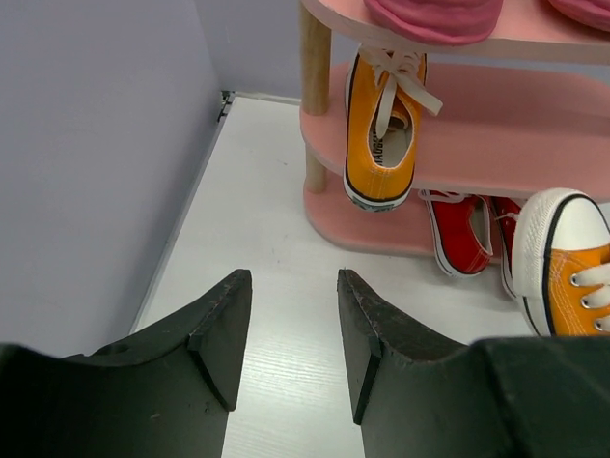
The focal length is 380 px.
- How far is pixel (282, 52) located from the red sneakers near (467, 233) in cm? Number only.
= 41.4
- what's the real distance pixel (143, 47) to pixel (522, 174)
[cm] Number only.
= 47.5
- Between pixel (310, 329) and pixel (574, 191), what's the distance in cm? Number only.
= 34.5
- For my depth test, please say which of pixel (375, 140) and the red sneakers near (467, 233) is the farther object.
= red sneakers near (467, 233)
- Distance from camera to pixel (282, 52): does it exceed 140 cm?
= no
